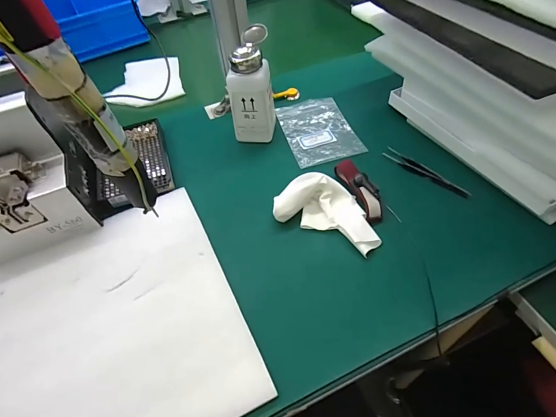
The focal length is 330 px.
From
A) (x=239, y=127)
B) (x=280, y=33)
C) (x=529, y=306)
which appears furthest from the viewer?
(x=280, y=33)

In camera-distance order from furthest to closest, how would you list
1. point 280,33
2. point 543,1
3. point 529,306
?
point 280,33 → point 529,306 → point 543,1

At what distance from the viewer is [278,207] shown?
1.233ft

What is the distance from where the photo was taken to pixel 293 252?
0.367 meters

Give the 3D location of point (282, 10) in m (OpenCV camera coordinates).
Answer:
(0.013, -0.554, 0.927)

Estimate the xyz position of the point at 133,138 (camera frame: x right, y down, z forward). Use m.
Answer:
(-0.207, -0.100, 0.475)

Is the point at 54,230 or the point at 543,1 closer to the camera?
the point at 543,1

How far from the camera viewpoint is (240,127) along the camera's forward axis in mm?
459

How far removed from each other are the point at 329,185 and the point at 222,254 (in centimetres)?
14.5

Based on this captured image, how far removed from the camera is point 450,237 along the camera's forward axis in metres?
0.364

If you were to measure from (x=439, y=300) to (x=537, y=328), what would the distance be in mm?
128

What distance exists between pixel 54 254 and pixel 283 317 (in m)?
0.274

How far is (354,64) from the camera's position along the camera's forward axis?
67.2cm

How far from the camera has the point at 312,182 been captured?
0.380 m

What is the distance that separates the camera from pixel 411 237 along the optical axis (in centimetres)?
36.2

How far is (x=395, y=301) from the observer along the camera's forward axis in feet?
1.063

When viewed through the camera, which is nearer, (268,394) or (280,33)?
(268,394)

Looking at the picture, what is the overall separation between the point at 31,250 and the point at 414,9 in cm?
51.3

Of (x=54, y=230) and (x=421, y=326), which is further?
(x=54, y=230)

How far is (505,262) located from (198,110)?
466 millimetres

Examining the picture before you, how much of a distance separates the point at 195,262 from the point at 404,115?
1.185 ft

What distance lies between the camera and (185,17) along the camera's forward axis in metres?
0.792

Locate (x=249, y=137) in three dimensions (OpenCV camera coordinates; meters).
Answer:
(-0.040, -0.101, 0.468)
